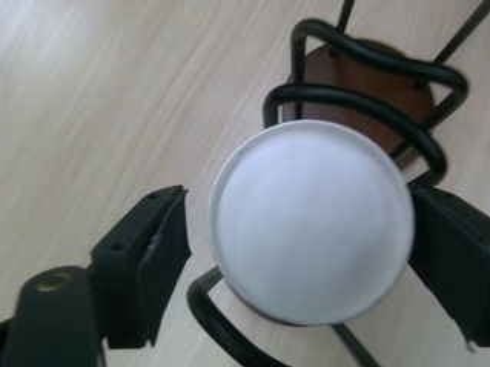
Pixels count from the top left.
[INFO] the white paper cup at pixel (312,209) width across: 5 centimetres.
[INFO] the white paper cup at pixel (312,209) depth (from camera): 10 centimetres.
